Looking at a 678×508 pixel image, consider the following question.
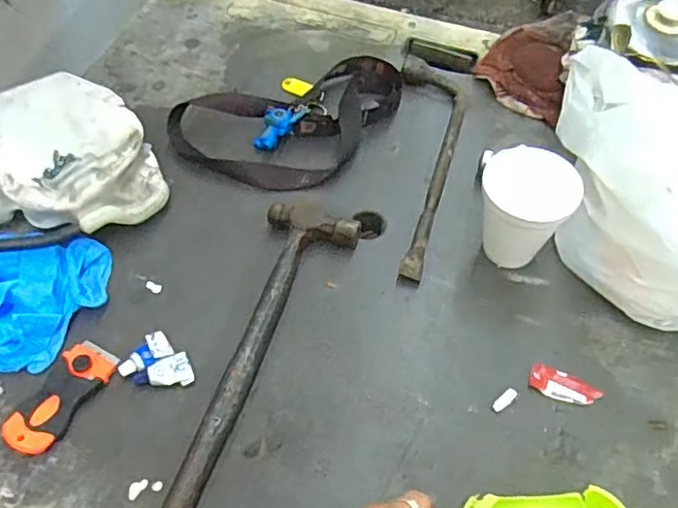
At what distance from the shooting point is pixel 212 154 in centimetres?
62.3

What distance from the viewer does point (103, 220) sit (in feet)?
1.802

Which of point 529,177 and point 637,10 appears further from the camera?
point 637,10

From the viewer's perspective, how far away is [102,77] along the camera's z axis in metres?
0.699

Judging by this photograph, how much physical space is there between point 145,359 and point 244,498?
0.141 meters

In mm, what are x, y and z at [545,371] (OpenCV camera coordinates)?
(169, 97, 488)

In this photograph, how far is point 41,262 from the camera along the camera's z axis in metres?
0.531

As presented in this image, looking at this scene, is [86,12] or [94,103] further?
[86,12]

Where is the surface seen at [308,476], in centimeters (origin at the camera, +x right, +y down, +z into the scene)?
(-2.3, 16.8, 44.8)

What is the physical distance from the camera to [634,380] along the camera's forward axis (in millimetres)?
481

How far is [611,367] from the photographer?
1.604 ft

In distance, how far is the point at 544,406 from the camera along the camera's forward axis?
1.556ft

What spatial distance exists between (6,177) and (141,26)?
31.6 centimetres

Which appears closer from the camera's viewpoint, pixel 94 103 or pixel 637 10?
pixel 94 103

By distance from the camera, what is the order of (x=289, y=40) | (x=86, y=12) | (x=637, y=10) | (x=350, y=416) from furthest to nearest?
(x=86, y=12) > (x=637, y=10) > (x=289, y=40) > (x=350, y=416)

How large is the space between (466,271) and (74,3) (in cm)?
101.2

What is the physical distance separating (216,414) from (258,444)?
0.041m

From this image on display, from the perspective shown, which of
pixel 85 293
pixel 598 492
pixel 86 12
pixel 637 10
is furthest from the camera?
pixel 86 12

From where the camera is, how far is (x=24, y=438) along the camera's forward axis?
455mm

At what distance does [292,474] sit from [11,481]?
0.213m

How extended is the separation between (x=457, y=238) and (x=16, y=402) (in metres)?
0.410

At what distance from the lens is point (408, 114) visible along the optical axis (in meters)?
0.671

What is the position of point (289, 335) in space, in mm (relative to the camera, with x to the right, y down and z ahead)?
(-43, 71, 516)
